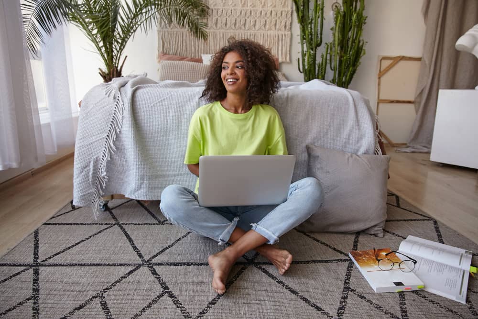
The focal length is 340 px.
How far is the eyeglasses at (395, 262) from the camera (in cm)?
120.3
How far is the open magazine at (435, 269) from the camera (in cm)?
118.8
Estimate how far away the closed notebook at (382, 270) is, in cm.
114.7
